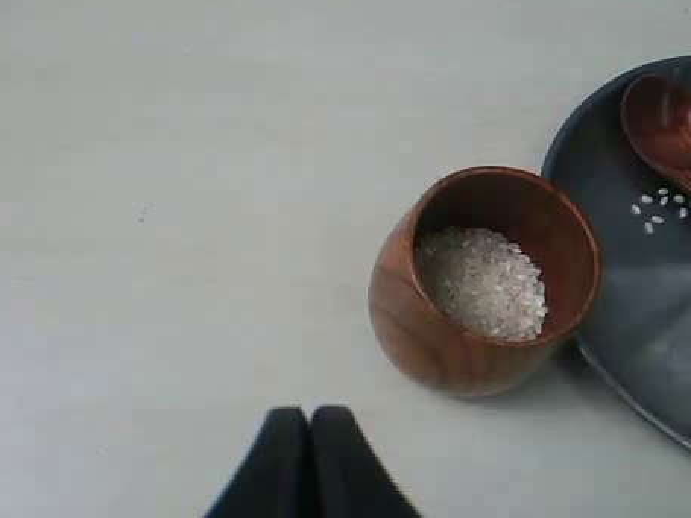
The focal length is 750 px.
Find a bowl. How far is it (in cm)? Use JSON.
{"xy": [465, 363], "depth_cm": 25.3}
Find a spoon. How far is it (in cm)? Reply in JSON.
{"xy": [664, 125], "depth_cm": 35.9}
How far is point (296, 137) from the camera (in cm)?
35.2
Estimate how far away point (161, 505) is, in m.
0.284
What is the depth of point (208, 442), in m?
0.294
